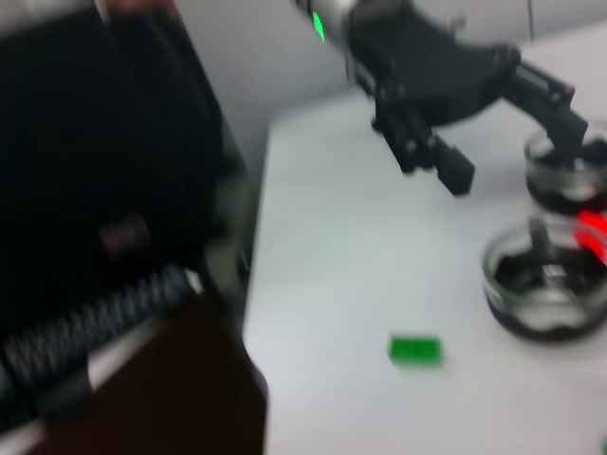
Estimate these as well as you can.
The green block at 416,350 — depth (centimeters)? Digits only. 37.7
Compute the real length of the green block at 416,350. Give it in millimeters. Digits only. 34
